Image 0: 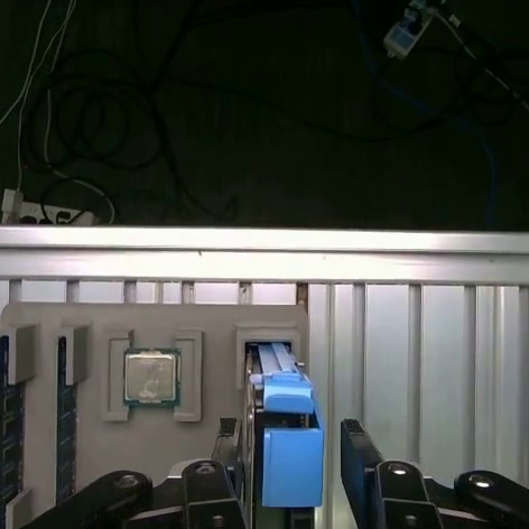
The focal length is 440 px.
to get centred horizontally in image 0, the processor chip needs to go right.
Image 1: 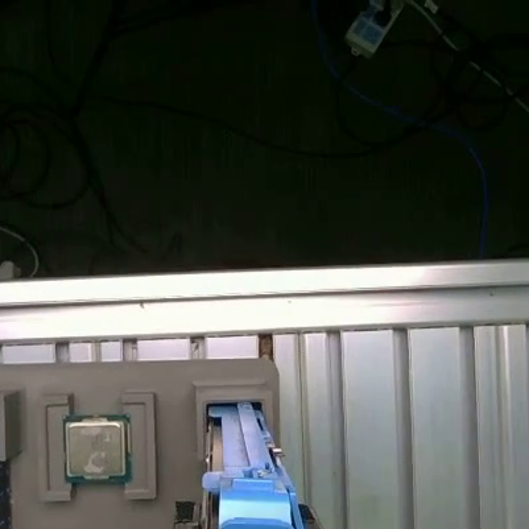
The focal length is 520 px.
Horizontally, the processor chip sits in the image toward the left.
